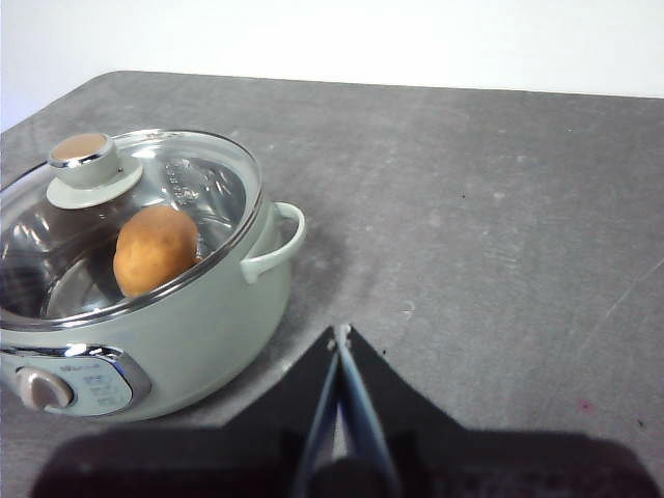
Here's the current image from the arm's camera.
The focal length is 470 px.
Judge whether the pot near column 157, row 310 lies more than 20 inches away from the camera.
Answer:
Nope
Out of the surface at column 604, row 185 and the surface at column 455, row 404, which one is the farther away?
Answer:
The surface at column 604, row 185
Please report the distance between the lens and the surface at column 26, row 228.
Answer:
Around 16.1 inches
What's the depth to the surface at column 393, row 87?
Answer:
Around 31.3 inches
Which is at a greater distance from the camera, the surface at column 612, row 105 or the surface at column 304, row 35?
Answer:
The surface at column 304, row 35
